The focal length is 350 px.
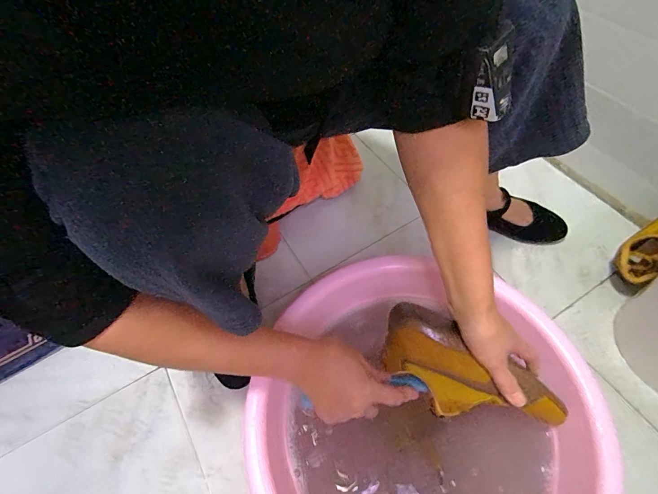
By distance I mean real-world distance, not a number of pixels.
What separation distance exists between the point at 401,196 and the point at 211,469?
0.61 m

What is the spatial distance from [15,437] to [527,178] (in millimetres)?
1089

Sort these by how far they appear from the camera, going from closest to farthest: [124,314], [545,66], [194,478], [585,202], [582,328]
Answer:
[124,314]
[545,66]
[194,478]
[582,328]
[585,202]

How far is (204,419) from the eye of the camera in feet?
1.88

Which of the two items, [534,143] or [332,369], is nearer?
[332,369]

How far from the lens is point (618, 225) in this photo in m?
0.69

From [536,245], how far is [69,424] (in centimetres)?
87.5

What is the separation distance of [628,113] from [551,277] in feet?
1.02

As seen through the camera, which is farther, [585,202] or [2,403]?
[585,202]

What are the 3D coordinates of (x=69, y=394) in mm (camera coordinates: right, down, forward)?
(-444, 253, 605)

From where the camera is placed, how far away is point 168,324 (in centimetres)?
33.3

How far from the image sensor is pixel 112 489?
53.0cm

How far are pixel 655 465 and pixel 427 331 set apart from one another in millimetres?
401

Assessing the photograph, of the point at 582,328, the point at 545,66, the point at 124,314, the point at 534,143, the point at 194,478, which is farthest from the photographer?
the point at 582,328

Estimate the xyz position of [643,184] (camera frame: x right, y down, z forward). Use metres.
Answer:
(0.569, -0.112, 0.638)

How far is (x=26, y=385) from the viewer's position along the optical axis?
61.6 cm

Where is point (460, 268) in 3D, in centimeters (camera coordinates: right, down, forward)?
(13.9, 2.3, 37.3)

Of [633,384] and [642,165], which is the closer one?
[633,384]

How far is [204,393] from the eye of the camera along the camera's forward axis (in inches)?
23.27

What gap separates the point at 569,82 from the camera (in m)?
0.39

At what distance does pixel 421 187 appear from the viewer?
369 mm

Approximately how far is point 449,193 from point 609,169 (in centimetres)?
54.1

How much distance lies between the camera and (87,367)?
0.63 meters
